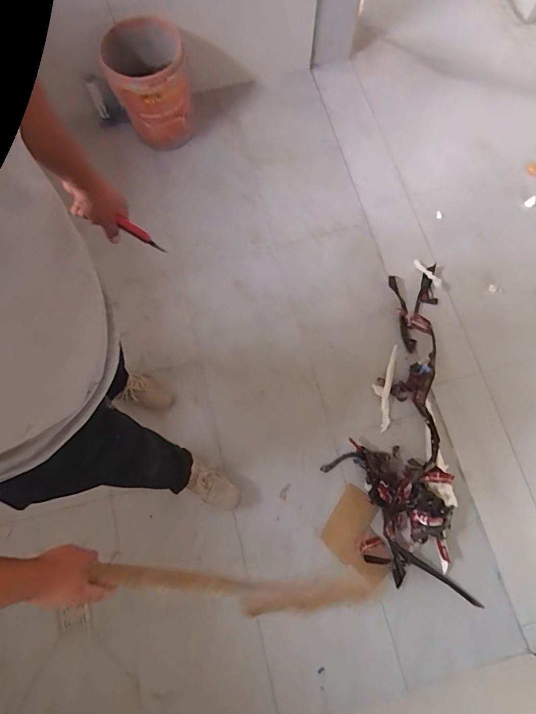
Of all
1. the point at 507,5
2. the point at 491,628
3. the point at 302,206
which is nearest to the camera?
the point at 491,628

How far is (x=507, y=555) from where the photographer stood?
4.514ft

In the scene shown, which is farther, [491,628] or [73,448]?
[491,628]

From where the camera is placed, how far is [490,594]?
1.27m

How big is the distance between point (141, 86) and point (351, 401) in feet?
4.48

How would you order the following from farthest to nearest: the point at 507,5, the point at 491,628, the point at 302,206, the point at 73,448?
the point at 507,5 → the point at 302,206 → the point at 491,628 → the point at 73,448

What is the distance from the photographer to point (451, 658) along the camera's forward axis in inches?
46.49

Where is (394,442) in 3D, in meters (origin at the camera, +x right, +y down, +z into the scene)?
(0.451, 0.305, 1.390)

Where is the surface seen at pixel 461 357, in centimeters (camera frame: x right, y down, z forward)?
(74.7, 0.1, 150.9)

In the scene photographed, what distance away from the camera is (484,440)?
4.874ft

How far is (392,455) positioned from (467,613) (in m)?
0.52

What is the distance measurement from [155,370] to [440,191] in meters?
1.41

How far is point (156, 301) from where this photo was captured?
1.61 m

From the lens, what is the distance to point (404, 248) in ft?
5.33

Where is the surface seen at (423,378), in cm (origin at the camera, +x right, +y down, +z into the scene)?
(55.9, 7.8, 140.6)

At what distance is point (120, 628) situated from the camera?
50.44 inches

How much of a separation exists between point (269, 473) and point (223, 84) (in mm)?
1667

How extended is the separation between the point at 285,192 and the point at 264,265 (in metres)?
0.35

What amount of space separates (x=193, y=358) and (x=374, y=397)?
0.71m

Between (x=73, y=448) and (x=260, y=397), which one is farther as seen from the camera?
(x=260, y=397)

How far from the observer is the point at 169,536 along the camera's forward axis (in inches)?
52.29

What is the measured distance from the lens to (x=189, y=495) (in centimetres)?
141.3

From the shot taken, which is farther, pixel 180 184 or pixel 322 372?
pixel 180 184
